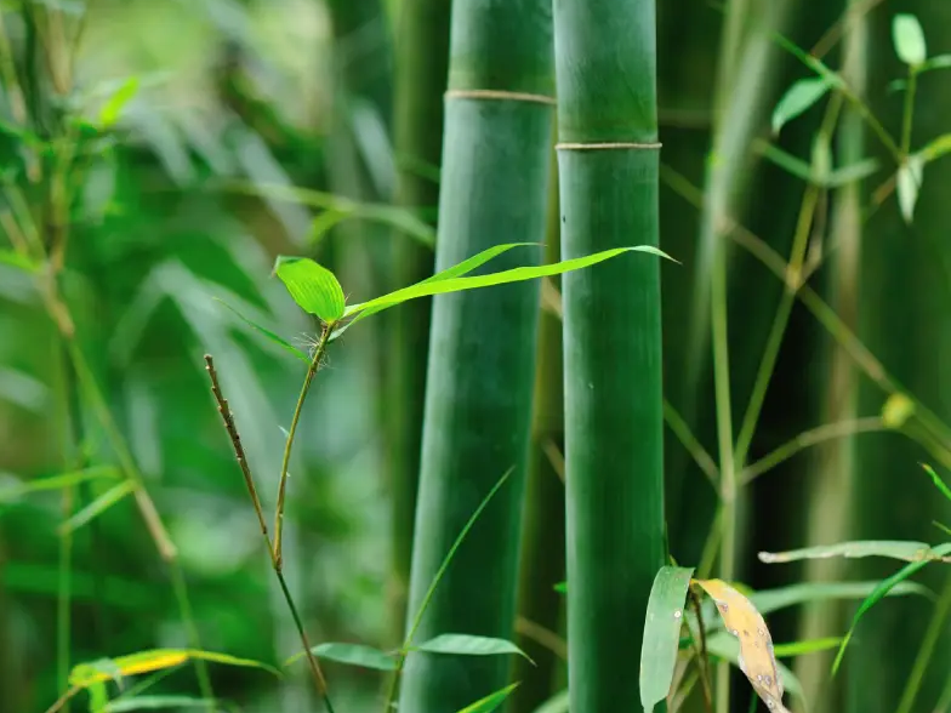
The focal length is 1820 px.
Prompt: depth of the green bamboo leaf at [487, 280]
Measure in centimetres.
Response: 80.8cm

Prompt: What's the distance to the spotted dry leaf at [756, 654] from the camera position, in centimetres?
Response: 82.6cm

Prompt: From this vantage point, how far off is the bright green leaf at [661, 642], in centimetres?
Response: 83.6cm

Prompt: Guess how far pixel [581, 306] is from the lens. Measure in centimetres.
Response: 90.0cm

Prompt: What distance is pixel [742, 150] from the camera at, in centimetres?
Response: 132.3cm

